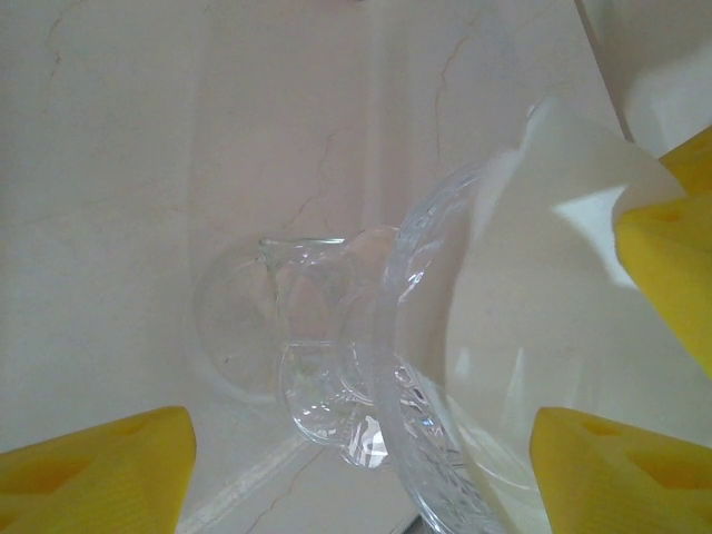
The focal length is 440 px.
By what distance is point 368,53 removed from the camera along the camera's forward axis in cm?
34.2

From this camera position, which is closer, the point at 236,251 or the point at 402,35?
the point at 236,251

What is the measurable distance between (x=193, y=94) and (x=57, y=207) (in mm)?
102

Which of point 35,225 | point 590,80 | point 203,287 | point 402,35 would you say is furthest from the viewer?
point 590,80

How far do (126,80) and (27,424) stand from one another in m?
0.187

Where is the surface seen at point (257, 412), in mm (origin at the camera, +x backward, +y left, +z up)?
(-261, 59, -87)

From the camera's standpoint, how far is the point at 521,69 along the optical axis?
44.6 centimetres

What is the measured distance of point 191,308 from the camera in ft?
0.819

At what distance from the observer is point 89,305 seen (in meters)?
0.223

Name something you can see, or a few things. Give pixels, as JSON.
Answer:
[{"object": "glass dripper", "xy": [389, 367]}]

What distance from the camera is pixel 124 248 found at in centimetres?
23.5

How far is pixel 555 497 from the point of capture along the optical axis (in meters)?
0.084

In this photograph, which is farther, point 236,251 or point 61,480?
point 236,251

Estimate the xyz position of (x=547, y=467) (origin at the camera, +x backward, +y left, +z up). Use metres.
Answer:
(-0.087, -0.039, -0.041)

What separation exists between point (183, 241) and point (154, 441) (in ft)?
0.625

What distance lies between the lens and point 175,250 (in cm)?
24.9

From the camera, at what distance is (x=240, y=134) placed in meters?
0.279

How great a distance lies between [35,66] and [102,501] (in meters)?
0.249
